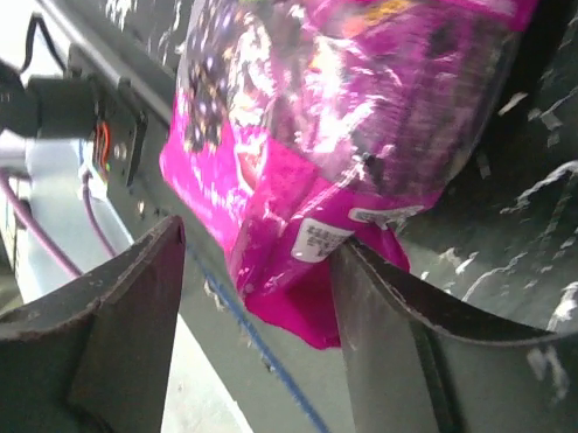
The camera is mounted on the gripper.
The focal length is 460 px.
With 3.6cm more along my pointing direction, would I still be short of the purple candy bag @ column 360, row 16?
no

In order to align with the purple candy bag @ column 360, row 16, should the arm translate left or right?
right

